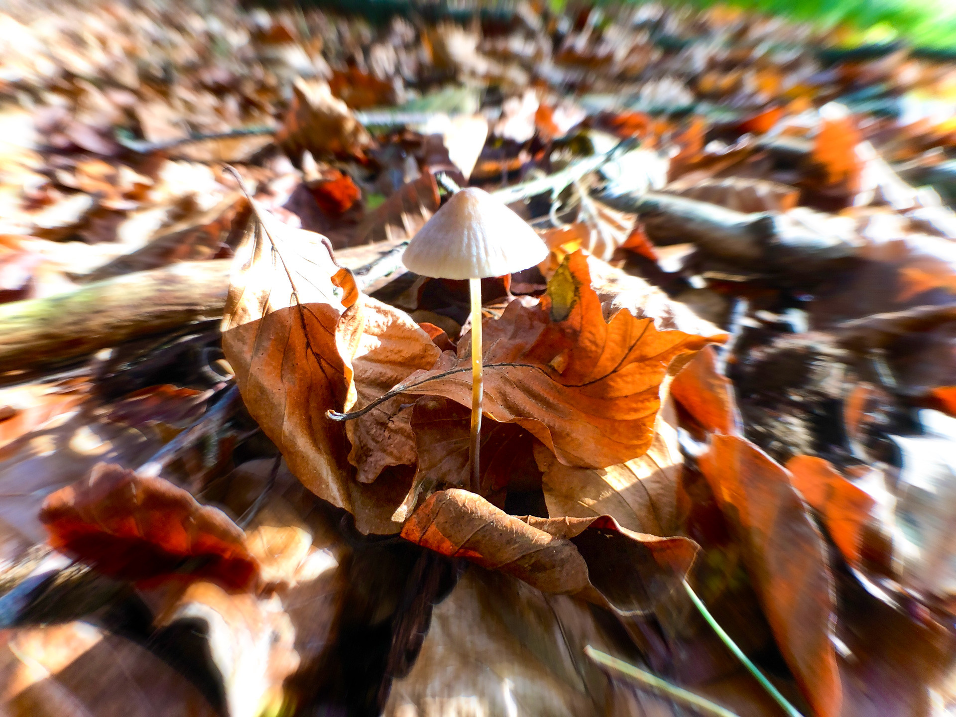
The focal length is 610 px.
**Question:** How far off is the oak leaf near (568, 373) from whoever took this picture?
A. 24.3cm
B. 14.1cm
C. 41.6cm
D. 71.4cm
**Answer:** B

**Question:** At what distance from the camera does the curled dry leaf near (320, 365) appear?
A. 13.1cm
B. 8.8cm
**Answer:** A

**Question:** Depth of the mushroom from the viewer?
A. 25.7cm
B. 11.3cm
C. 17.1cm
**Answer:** B

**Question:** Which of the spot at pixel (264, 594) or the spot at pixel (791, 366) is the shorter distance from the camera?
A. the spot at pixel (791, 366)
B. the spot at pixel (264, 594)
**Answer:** B

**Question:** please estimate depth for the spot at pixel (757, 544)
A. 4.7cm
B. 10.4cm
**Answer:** B

